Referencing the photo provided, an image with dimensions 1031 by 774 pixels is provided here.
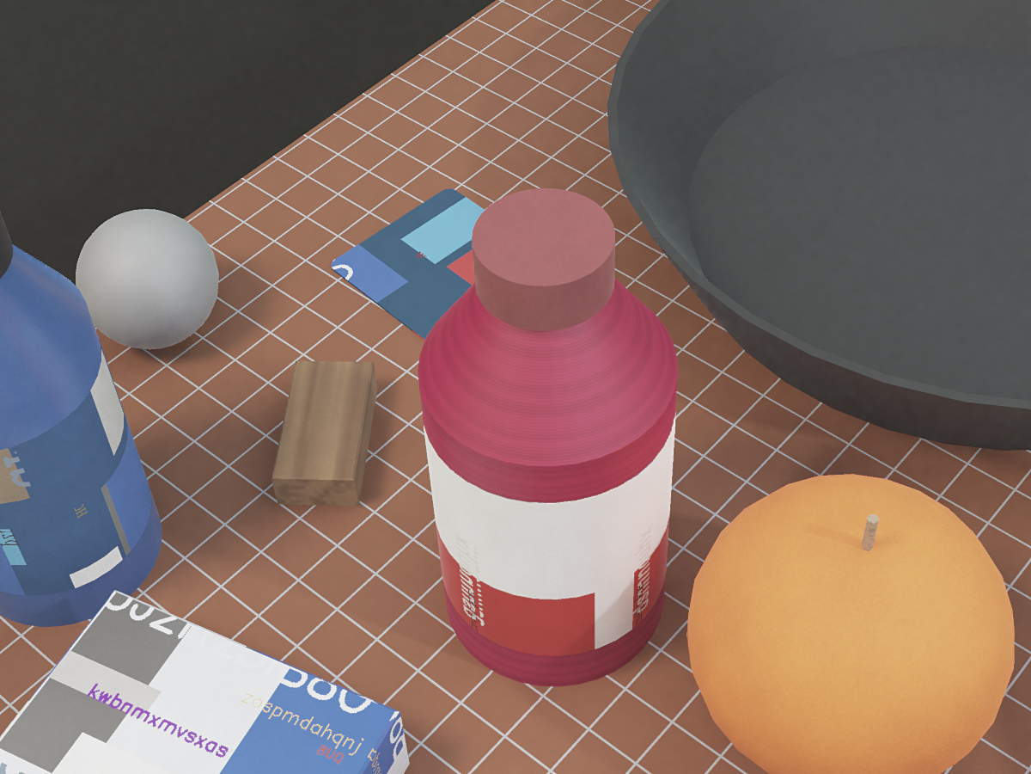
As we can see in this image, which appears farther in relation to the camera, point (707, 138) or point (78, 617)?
point (707, 138)

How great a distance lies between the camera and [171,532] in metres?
0.440

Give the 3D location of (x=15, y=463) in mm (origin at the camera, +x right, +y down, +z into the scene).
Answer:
(-119, 18, 371)

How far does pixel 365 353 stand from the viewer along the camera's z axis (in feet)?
1.588

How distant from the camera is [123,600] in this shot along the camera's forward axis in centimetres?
39.3

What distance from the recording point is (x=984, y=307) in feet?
1.580

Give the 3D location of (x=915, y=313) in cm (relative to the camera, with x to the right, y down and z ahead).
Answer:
(12.3, -2.3, 48.1)

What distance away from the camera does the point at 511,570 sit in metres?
0.366

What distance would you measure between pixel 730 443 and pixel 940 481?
0.060 m

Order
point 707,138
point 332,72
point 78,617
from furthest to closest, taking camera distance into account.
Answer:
point 332,72
point 707,138
point 78,617

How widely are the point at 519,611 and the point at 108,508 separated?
11.1 cm

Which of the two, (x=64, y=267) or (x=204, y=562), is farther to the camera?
(x=64, y=267)

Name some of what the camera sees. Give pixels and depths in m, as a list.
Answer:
- ball (148, 279): 0.458 m

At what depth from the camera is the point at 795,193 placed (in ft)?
1.705

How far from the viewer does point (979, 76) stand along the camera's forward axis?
21.97 inches

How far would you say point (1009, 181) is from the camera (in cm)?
52.0

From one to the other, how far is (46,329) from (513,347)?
0.114m

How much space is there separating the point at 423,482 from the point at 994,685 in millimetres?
173
